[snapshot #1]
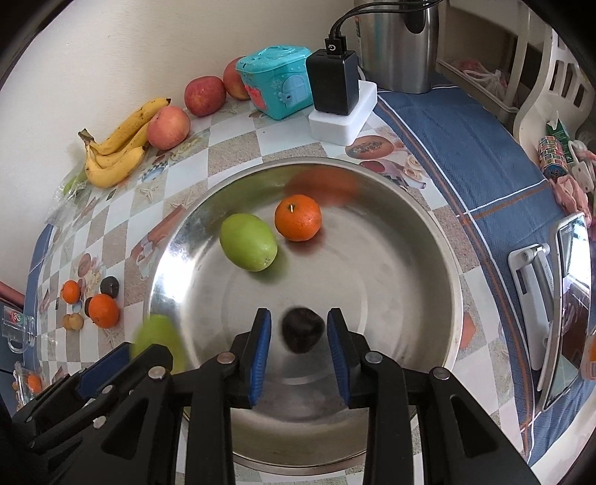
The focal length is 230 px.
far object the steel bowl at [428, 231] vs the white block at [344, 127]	The white block.
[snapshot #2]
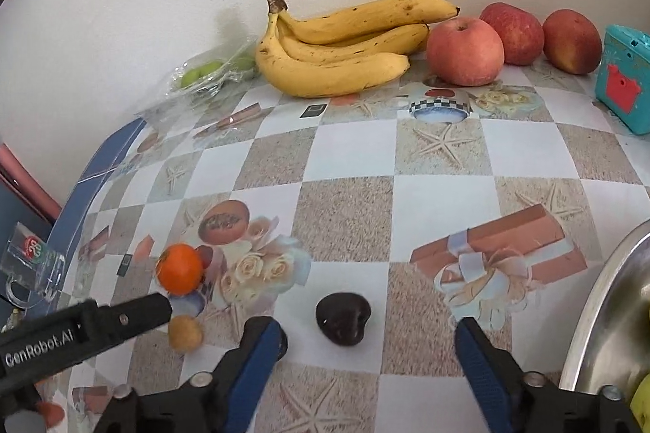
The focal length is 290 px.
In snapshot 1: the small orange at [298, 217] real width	36 millimetres.
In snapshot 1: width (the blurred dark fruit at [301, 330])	32 millimetres.
